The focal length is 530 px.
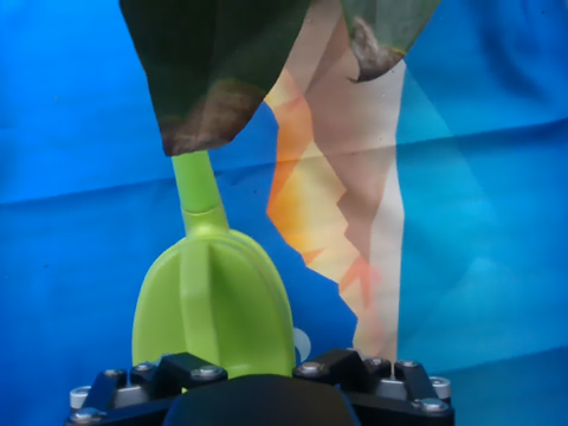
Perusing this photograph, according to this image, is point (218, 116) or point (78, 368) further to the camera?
point (78, 368)

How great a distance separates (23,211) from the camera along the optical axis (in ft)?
1.67

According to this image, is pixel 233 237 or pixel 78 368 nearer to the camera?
pixel 233 237

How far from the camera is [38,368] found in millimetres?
508

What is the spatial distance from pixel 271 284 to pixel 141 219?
7.40 inches

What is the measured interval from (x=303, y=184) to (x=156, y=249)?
0.16 meters

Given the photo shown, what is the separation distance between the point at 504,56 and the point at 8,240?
515mm

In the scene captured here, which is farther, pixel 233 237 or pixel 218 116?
pixel 233 237

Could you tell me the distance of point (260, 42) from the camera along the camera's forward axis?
21.6cm

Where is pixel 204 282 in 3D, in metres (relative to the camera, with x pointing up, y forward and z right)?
(-0.046, 0.350, -0.053)

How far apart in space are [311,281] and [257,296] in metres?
0.16

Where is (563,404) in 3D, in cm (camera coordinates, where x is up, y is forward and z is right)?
(-18.7, 53.4, 27.3)

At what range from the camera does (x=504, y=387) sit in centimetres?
53.2

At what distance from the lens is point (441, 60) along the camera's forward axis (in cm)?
53.3

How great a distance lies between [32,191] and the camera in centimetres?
51.0

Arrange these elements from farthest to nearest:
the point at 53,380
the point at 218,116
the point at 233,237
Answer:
the point at 53,380, the point at 233,237, the point at 218,116

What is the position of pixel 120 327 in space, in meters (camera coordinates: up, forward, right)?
(-0.110, 0.514, -0.158)

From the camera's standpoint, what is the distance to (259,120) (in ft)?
1.72

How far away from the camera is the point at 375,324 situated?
528 mm

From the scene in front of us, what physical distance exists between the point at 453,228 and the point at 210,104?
1.209ft

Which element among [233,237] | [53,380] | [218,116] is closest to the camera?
[218,116]

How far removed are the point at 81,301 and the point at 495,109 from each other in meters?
0.45

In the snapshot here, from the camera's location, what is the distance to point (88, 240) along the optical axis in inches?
20.20
